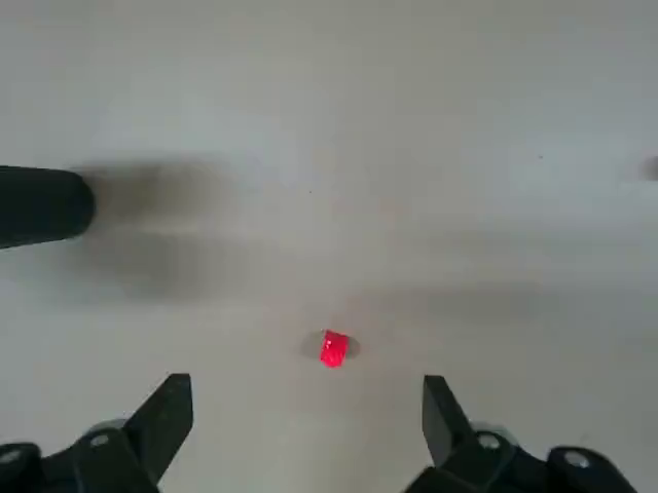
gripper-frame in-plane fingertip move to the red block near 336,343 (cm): right by 1.0 / down by 12.5
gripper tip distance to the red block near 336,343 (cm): 40.2
